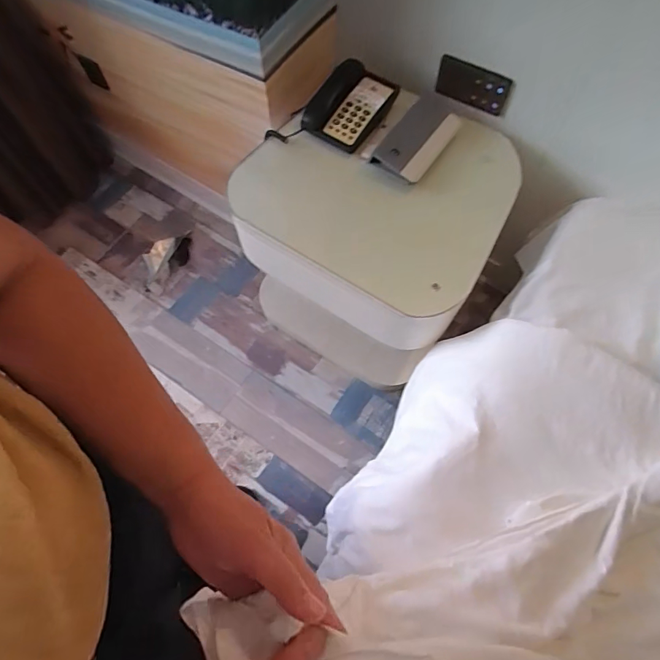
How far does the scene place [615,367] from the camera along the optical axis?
75.9cm

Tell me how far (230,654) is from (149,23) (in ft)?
4.267

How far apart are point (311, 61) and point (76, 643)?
124.8 centimetres

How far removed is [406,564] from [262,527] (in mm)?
422

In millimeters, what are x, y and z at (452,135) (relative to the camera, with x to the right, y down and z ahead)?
(281, -443, 976)

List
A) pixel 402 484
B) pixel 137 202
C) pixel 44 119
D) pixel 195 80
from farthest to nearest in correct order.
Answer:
pixel 137 202 > pixel 44 119 > pixel 195 80 > pixel 402 484

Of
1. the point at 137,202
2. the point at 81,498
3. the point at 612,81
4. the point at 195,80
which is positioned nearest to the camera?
the point at 81,498

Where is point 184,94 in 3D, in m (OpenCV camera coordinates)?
(-0.408, -0.663, 1.203)

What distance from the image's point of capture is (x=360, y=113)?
0.994 metres

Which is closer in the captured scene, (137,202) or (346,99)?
(346,99)

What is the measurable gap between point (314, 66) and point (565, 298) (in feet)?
2.831

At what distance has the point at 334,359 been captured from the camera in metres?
1.359

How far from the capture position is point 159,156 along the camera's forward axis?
1.608 meters

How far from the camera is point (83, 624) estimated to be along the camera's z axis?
24.4 centimetres

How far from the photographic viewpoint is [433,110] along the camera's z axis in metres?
0.985

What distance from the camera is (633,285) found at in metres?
0.845

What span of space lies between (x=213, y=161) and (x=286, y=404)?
0.825 metres

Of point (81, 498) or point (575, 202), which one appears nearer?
point (81, 498)

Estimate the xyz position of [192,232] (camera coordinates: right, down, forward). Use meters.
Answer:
(-0.513, -0.364, 1.603)

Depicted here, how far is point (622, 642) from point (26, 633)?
2.348 ft

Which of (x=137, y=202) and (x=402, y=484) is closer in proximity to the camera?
(x=402, y=484)

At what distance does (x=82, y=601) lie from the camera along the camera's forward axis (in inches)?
9.76

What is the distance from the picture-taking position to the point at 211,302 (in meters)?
1.485
